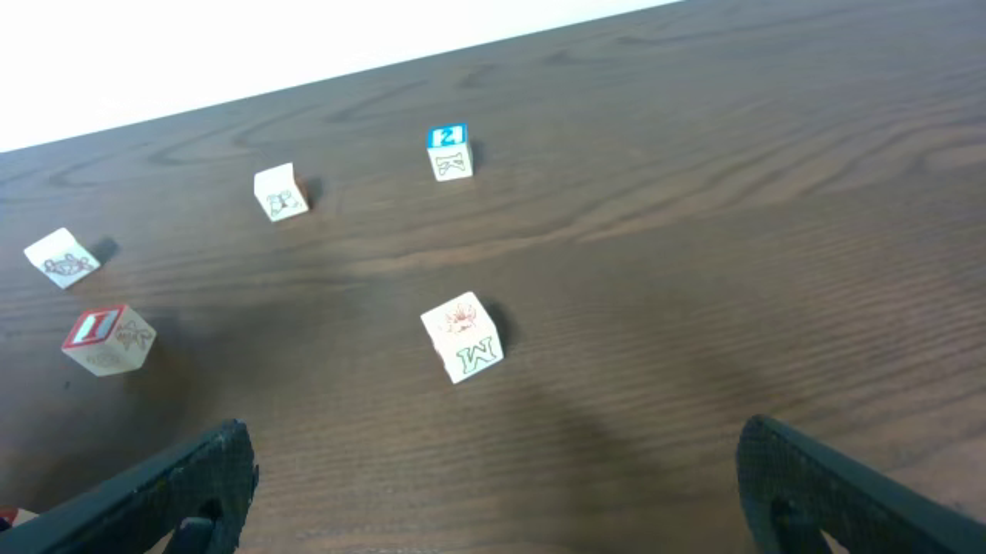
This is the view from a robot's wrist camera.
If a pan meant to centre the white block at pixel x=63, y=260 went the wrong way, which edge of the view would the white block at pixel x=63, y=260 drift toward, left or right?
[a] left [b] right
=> a
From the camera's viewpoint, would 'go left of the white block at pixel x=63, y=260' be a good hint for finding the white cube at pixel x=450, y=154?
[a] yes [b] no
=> b
